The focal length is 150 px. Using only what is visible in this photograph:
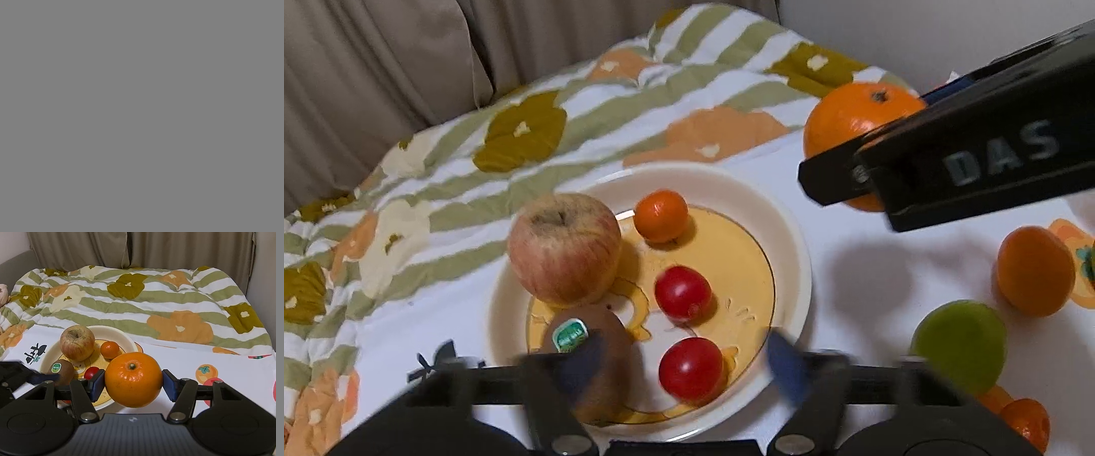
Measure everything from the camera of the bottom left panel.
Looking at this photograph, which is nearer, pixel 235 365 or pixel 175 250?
pixel 235 365

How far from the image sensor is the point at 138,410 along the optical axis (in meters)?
0.223

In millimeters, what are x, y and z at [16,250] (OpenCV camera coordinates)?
(-1243, -950, 940)

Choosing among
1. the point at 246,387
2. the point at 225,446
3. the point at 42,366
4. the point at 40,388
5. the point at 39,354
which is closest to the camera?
the point at 225,446

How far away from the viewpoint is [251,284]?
0.920 meters

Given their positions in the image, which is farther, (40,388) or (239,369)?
(239,369)

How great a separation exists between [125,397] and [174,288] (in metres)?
0.798

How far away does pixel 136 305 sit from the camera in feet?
2.472

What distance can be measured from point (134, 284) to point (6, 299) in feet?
3.129

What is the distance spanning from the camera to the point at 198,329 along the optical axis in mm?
581

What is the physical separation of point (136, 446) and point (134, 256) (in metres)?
1.239

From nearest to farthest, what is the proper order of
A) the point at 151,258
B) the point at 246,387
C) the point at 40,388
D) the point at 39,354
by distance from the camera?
the point at 40,388 < the point at 246,387 < the point at 39,354 < the point at 151,258

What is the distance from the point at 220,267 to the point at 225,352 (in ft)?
3.536

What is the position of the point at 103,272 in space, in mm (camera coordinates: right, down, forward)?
(-260, -541, 1042)

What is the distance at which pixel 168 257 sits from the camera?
1.079 meters

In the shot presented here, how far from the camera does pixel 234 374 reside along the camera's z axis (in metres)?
0.252

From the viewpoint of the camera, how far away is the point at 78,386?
88 mm

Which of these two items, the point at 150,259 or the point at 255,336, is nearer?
the point at 255,336

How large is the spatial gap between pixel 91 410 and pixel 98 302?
79.5 centimetres

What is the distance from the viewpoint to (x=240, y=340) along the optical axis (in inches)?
20.62

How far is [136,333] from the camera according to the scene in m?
0.608

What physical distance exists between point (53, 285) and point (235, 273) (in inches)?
60.53

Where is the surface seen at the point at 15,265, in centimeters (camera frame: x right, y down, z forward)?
(-115.1, -73.1, 92.5)
